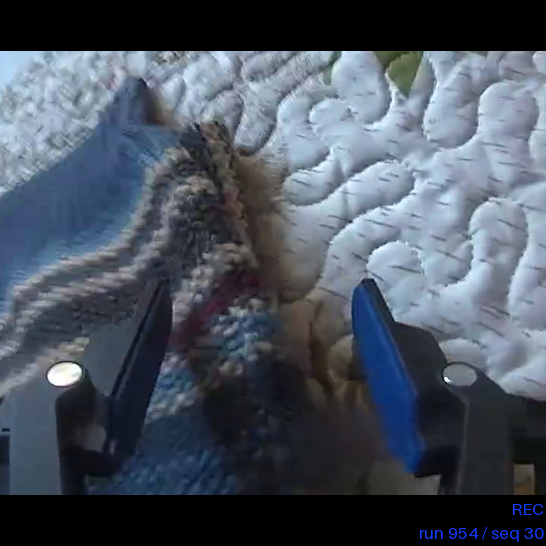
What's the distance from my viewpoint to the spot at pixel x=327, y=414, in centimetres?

Estimated at 13cm.

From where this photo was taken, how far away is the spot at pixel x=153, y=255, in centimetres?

It's roughly 13cm from the lens.

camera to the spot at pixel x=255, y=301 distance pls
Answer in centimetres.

Around 11cm.

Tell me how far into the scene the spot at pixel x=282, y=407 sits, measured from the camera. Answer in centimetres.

The spot at pixel x=282, y=407 sits about 10cm away.

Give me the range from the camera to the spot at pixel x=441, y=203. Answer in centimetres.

Depth: 13cm.

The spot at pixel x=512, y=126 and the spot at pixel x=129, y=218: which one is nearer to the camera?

The spot at pixel x=512, y=126 is closer to the camera.

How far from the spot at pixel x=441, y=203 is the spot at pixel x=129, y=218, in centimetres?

Approximately 10cm.

